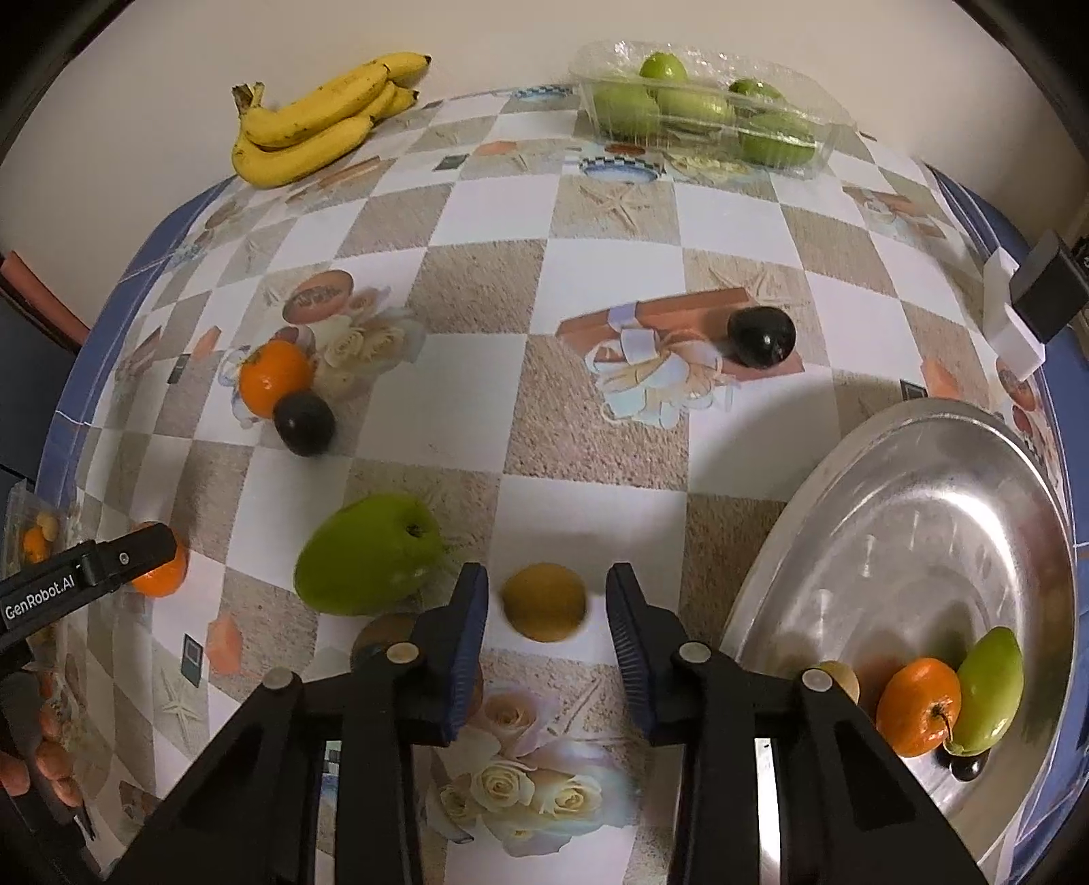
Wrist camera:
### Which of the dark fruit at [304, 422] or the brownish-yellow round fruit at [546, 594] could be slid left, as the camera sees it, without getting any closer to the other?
The dark fruit

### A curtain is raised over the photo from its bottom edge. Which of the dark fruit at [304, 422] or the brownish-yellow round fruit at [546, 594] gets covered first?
The brownish-yellow round fruit

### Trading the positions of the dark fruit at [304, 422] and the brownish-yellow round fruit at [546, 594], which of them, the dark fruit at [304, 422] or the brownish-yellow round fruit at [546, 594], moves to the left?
The brownish-yellow round fruit

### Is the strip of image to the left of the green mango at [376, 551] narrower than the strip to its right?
Yes

